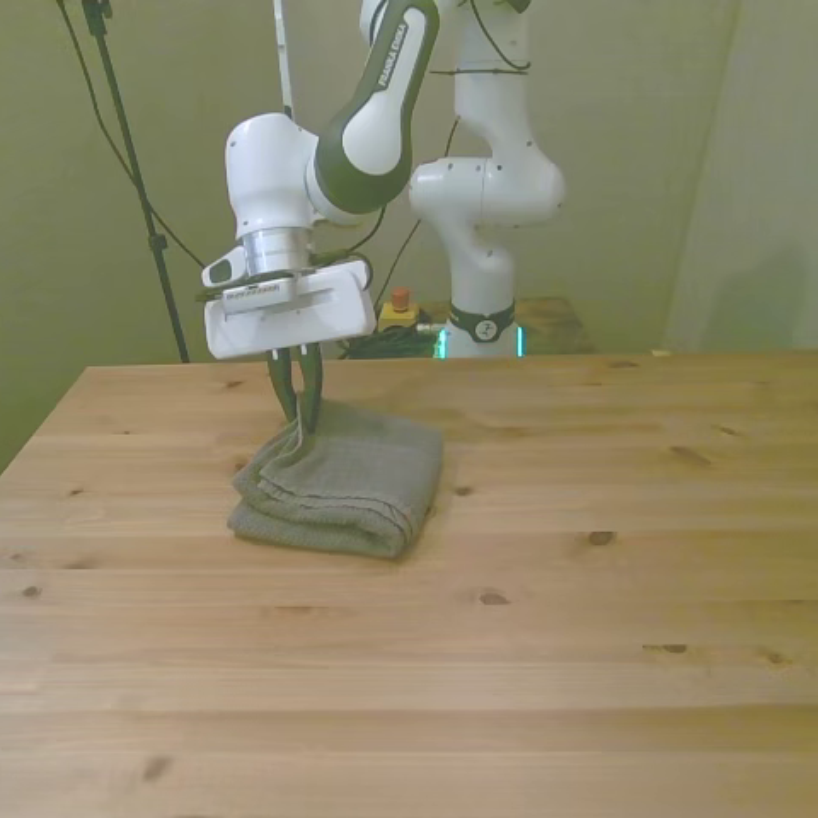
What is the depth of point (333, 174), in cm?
66.6
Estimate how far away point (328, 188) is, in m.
0.677
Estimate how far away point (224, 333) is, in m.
0.775
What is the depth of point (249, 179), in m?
0.715
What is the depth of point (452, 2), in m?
0.782
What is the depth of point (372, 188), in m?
0.669
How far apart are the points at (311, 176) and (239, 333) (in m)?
0.191
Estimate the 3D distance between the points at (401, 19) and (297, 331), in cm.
34.2
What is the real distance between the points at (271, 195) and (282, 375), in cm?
19.7
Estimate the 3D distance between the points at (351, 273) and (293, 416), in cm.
18.0
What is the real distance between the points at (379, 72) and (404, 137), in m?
0.070
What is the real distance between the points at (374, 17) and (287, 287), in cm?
30.7
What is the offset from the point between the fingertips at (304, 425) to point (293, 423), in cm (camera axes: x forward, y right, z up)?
0.3, -1.2, 0.2
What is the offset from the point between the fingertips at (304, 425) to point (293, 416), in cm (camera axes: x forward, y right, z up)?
0.5, -1.2, 1.0
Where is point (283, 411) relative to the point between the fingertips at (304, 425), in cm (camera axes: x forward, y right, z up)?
-0.6, -2.3, 1.6
